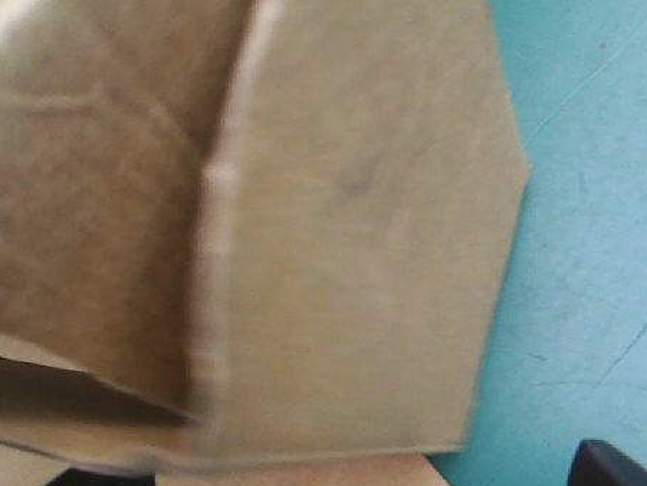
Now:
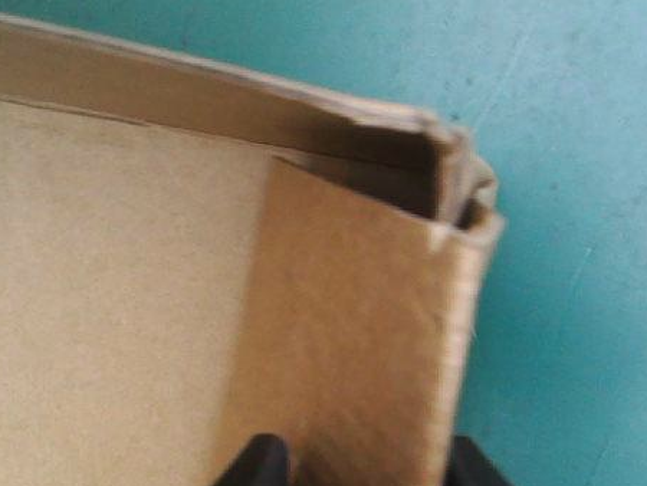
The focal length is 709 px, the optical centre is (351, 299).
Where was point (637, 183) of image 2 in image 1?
out of view
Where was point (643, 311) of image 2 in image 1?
out of view
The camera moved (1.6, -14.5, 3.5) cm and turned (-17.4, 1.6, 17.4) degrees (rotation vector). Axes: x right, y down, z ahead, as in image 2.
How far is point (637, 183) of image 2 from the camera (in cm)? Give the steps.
Match in image 1: out of view, so can't triangulate
Estimated depth ~ 17.8 cm
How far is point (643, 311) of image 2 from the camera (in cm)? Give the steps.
Match in image 1: out of view, so can't triangulate
Estimated depth ~ 18.3 cm
